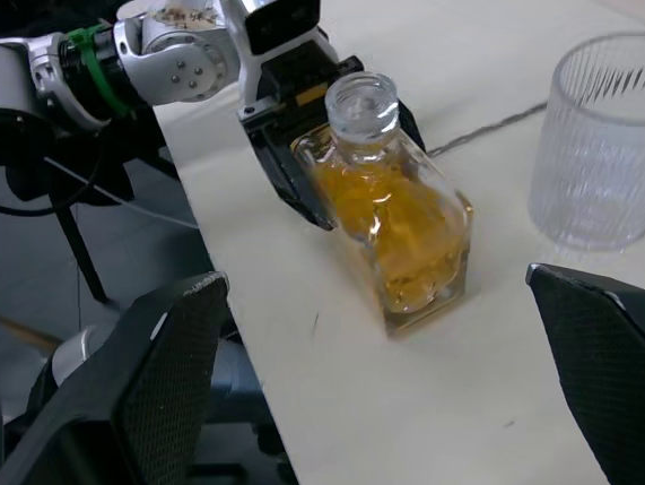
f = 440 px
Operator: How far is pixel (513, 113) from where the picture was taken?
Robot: 32.4 centimeters
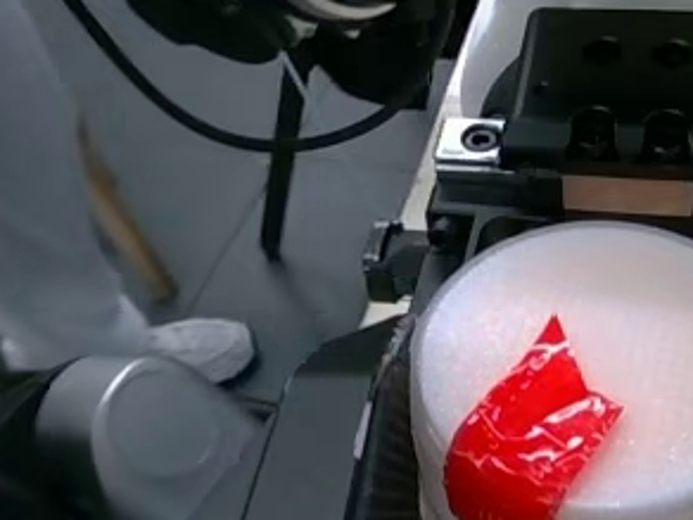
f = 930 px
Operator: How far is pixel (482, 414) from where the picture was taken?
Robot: 7.9 centimeters
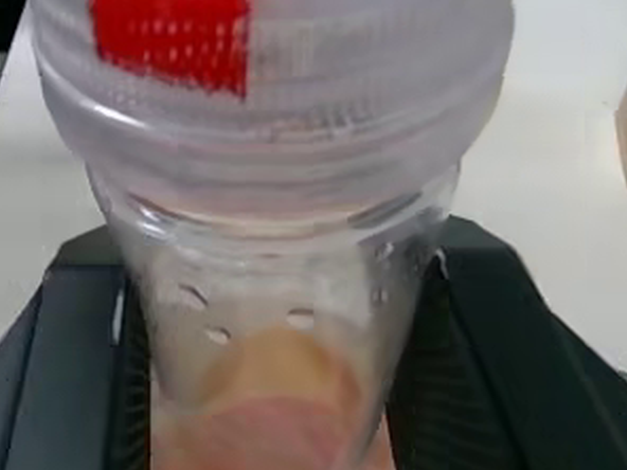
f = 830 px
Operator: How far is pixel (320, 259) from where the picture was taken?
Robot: 6.9 centimeters
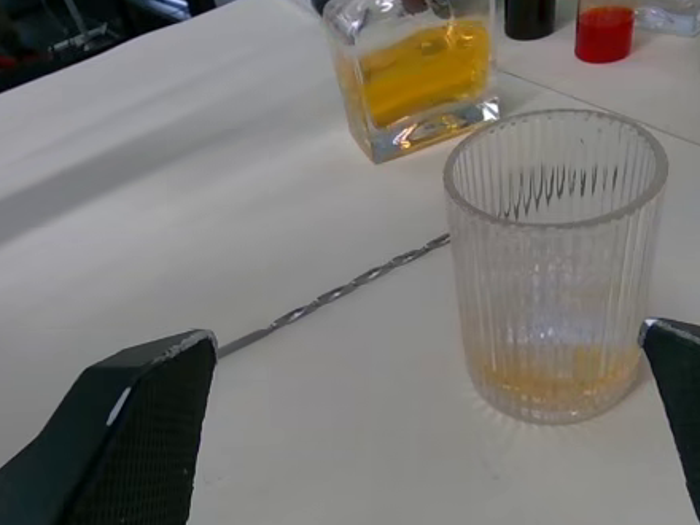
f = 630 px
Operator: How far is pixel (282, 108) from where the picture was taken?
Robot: 47.0 centimeters
